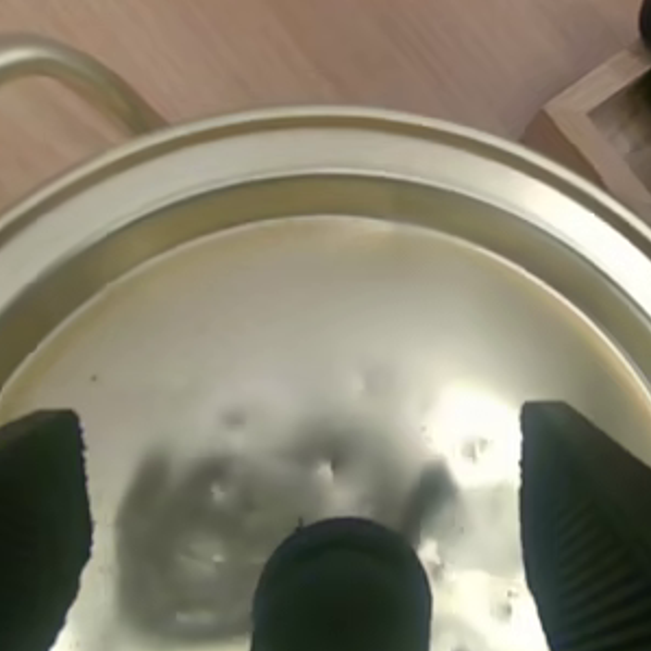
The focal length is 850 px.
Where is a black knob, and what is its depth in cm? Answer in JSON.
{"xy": [338, 623], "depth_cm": 11.0}
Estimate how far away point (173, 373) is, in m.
0.14
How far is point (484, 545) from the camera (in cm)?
13.8
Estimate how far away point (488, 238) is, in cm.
15.6
